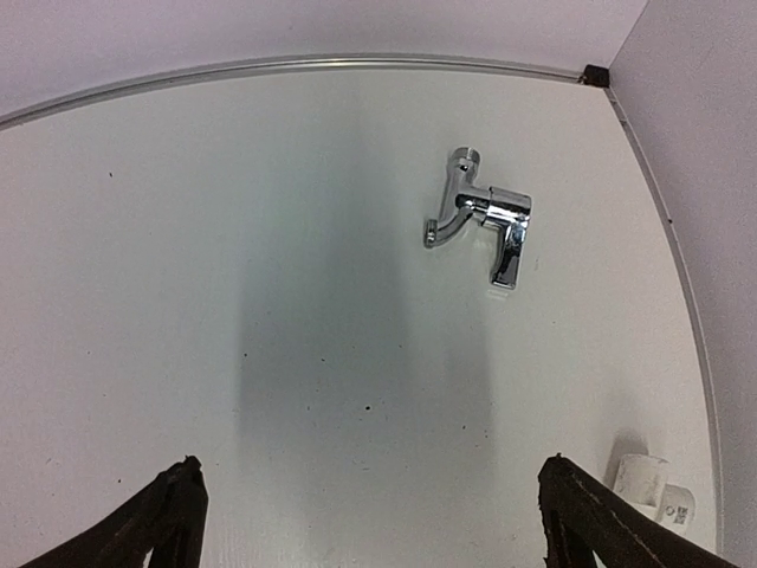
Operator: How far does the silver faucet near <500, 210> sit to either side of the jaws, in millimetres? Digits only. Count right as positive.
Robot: 84
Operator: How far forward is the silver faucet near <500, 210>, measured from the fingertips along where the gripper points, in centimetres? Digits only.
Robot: 19.0
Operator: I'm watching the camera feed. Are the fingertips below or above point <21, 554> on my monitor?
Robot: above
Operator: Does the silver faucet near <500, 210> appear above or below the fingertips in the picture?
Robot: above
